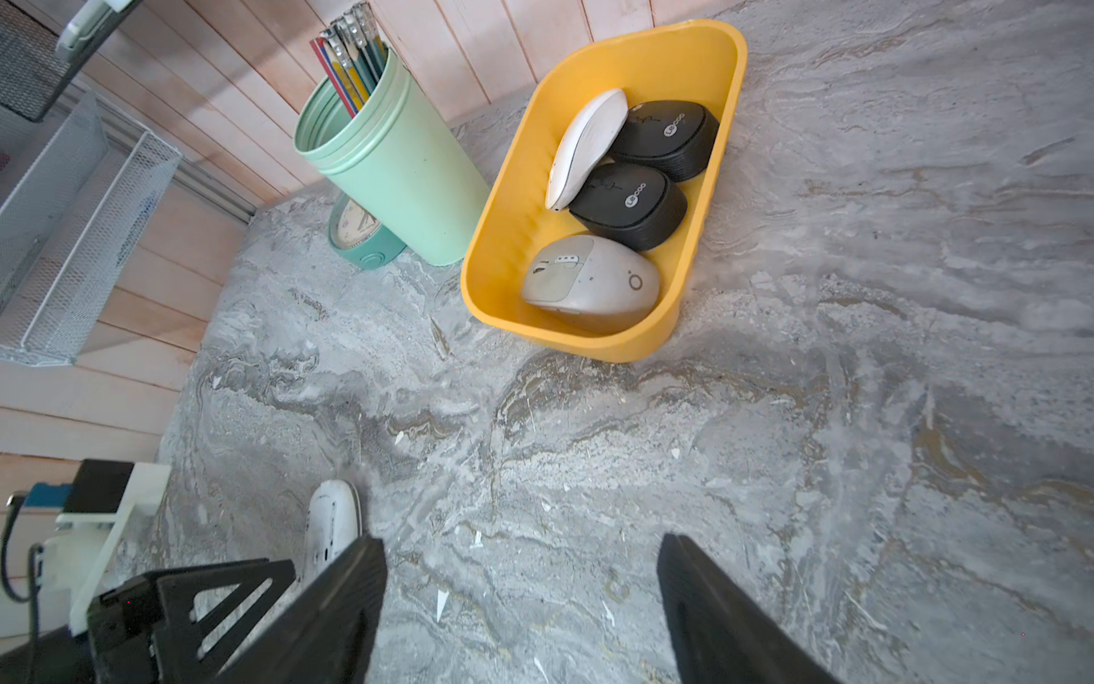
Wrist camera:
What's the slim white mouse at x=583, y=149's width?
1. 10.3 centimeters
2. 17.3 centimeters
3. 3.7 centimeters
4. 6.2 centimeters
3. 3.7 centimeters
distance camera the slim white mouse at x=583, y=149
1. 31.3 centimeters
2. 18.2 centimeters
1. 31.3 centimeters
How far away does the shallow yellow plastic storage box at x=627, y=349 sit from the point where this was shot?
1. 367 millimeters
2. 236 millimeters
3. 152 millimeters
2. 236 millimeters
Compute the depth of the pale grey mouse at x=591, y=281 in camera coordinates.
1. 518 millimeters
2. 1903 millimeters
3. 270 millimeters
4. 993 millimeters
3. 270 millimeters
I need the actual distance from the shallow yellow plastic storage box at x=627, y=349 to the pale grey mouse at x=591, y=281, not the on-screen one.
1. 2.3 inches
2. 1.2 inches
1. 2.3 inches
